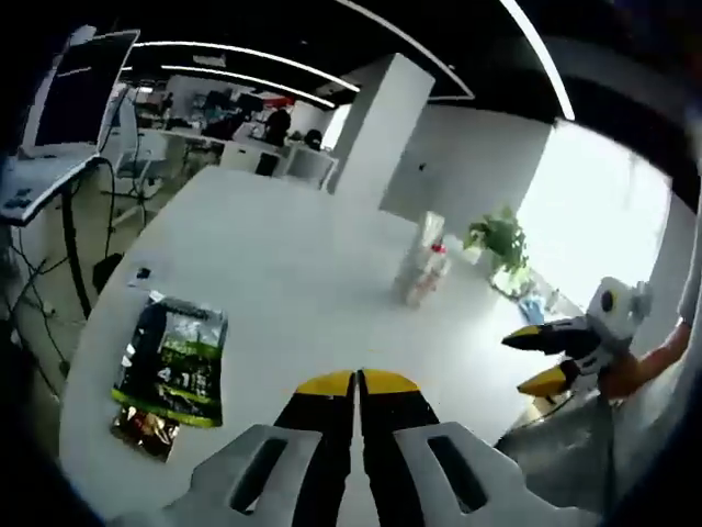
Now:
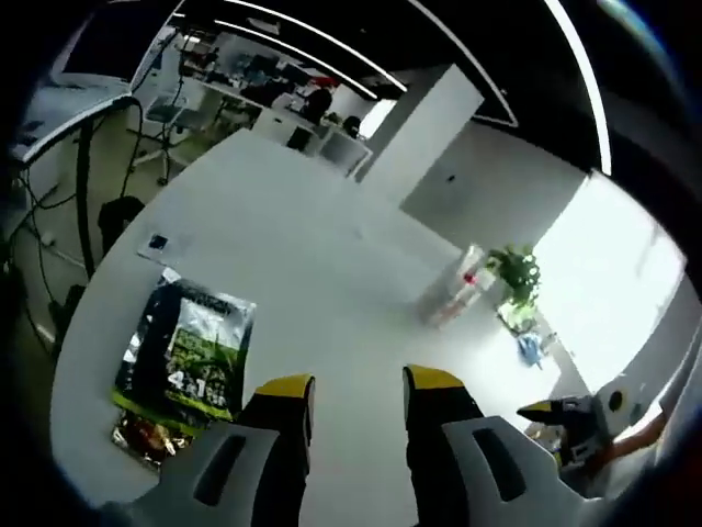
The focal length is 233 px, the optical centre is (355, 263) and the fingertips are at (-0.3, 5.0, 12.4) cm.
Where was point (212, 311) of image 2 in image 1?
[193, 318]
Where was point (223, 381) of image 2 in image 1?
[204, 372]
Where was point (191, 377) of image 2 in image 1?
[177, 371]
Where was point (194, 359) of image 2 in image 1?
[180, 357]
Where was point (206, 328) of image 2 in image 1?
[188, 332]
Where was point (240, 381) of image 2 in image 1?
[218, 371]
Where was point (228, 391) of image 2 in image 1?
[208, 380]
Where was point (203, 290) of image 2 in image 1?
[184, 304]
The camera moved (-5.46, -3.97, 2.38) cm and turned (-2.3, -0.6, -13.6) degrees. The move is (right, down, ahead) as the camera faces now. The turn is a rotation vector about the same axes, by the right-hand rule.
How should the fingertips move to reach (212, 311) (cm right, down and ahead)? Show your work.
Match in image 1: (193, 318)
Lens distortion: too large to triangulate
Estimated depth ≈ 20.6 cm
Right of the camera ≈ -14.9 cm
Down from the camera ≈ 4.9 cm
From the fingertips = (right, down, depth) - fingertips = (-14.9, 4.9, 20.6) - (-0.3, 5.0, 12.4) = (-14.6, -0.1, 8.2) cm
Between the fingers? no
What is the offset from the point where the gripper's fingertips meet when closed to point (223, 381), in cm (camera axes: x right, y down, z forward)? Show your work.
Match in image 1: (204, 372)
Lens distortion: too large to triangulate
Estimated depth ≈ 16.2 cm
Right of the camera ≈ -11.7 cm
Down from the camera ≈ 10.4 cm
From the fingertips = (right, down, depth) - fingertips = (-11.7, 10.4, 16.2) - (-0.3, 5.0, 12.4) = (-11.4, 5.4, 3.8) cm
Between the fingers? no
